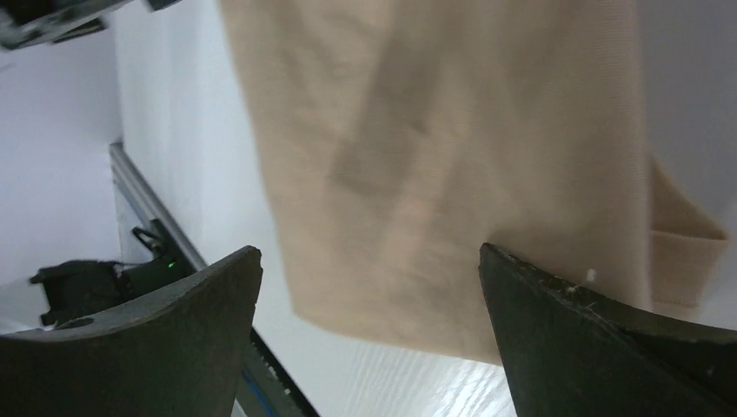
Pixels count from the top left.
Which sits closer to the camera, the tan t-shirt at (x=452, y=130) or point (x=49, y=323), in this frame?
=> the tan t-shirt at (x=452, y=130)
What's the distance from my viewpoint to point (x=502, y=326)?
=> roughly 12.5 centimeters
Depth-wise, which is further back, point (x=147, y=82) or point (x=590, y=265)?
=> point (x=147, y=82)
